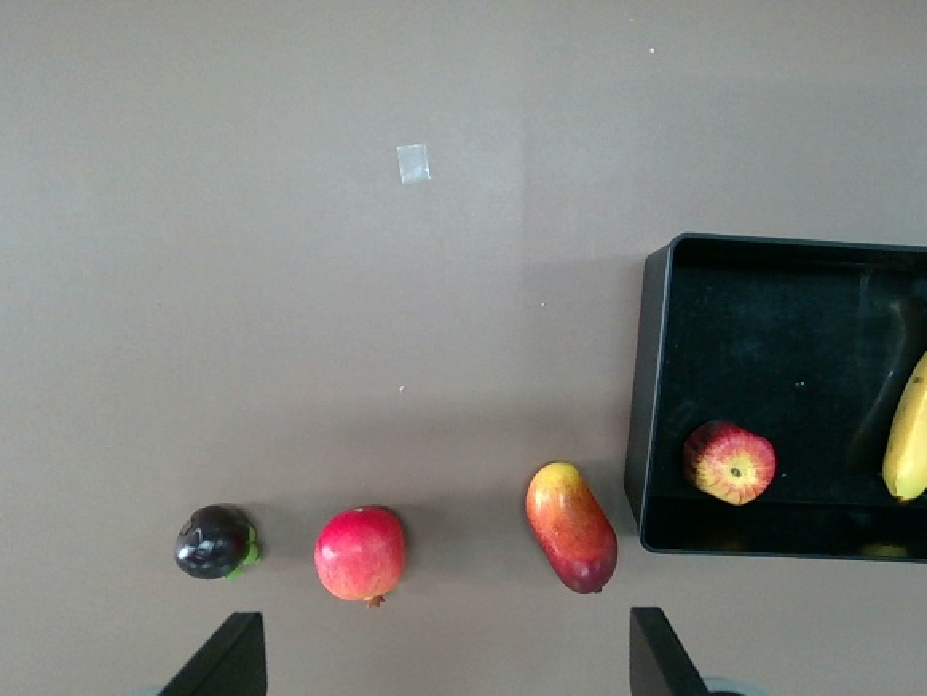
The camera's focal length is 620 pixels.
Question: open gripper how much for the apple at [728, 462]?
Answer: 7.5 centimeters

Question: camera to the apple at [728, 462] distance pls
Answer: 50.4 centimeters

